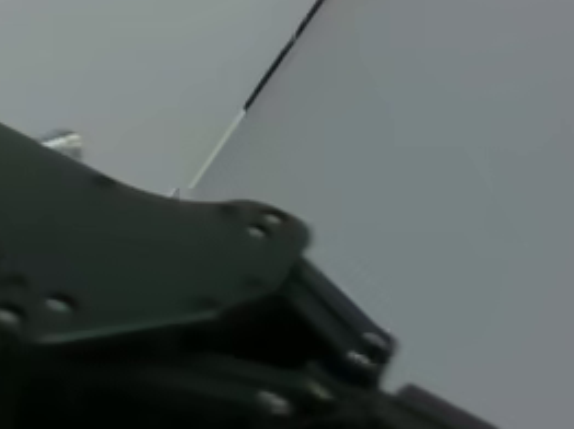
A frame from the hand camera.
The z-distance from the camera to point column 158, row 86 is 851 mm.
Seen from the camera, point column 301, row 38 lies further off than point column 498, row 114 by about 147 mm.
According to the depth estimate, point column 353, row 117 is 821 mm from the camera.
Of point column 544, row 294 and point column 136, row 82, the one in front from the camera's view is point column 544, row 294.
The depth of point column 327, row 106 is 842 mm.
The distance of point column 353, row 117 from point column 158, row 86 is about 129 mm.
